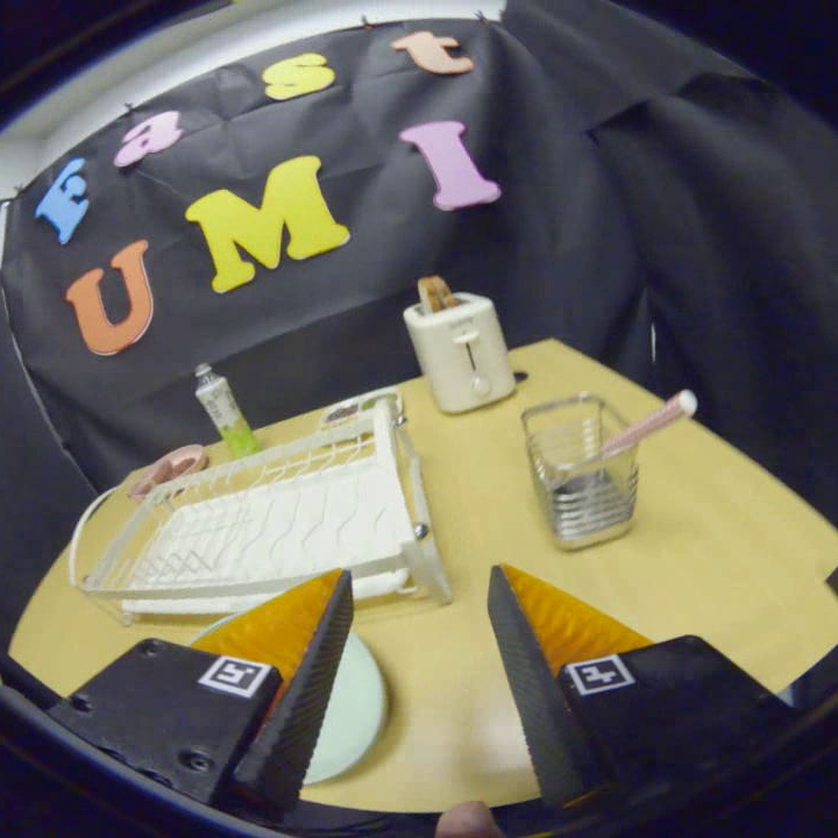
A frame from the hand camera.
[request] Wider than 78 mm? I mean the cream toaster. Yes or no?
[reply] yes
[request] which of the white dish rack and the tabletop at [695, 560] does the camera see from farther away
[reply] the white dish rack
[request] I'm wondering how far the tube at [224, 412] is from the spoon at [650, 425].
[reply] ~634 mm
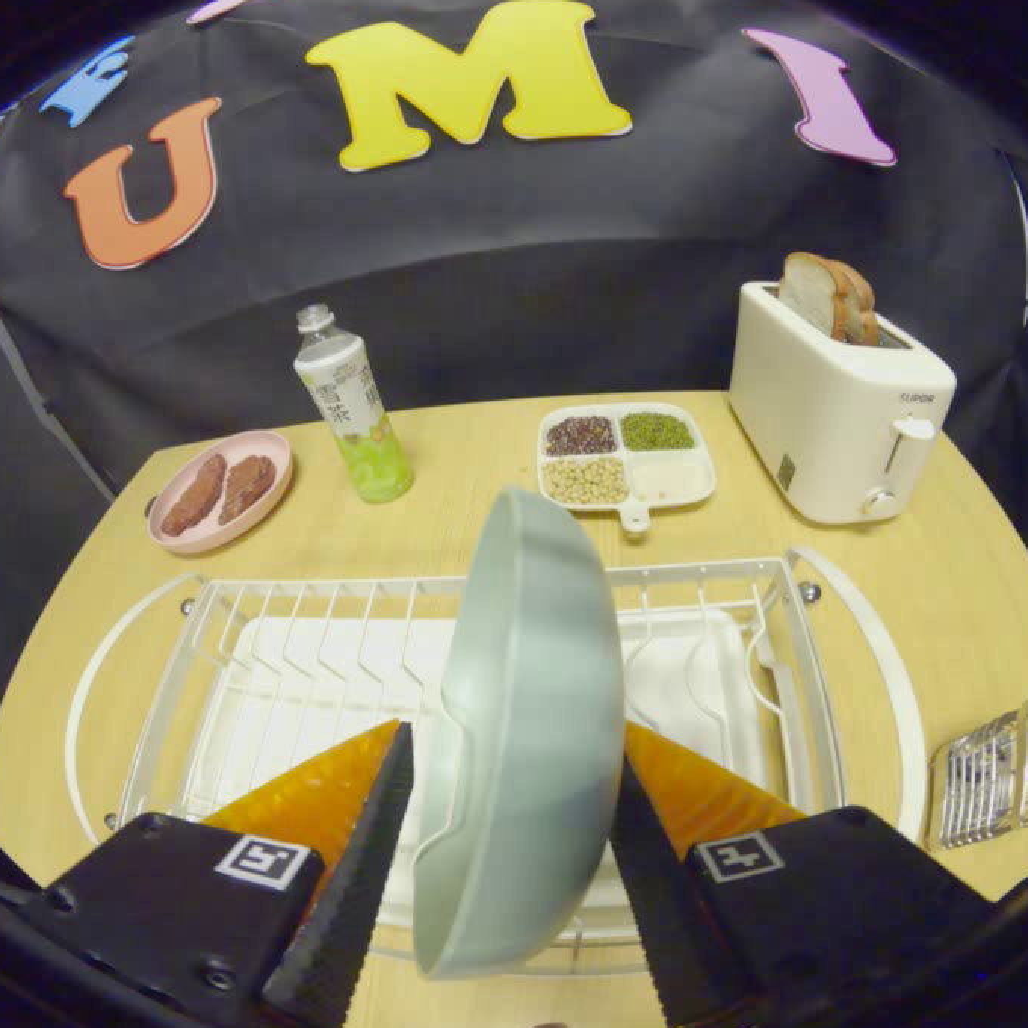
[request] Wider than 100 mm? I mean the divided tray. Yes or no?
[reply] yes
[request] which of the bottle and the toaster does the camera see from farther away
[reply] the bottle
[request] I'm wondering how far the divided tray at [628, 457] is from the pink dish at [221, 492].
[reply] ~476 mm
